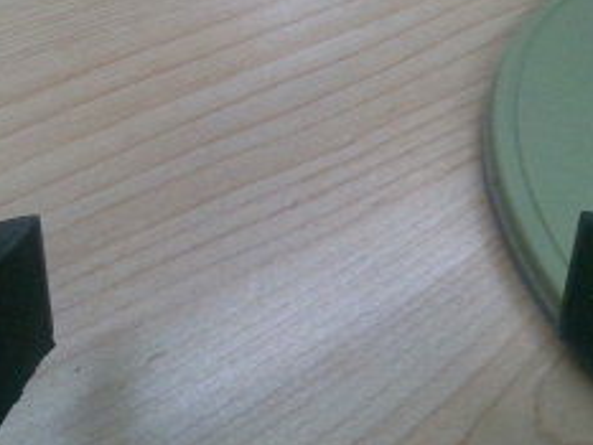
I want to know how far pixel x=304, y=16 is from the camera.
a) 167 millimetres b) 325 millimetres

a

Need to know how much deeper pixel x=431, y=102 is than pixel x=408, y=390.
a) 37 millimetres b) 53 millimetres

a

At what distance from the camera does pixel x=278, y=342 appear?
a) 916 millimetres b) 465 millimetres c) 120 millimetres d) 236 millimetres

c

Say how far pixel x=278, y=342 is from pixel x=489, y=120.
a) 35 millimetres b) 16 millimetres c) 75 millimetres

c

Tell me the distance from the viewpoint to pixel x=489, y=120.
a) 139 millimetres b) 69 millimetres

a

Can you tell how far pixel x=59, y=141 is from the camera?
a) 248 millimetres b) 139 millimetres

b

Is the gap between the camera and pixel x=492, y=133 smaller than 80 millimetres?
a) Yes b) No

b

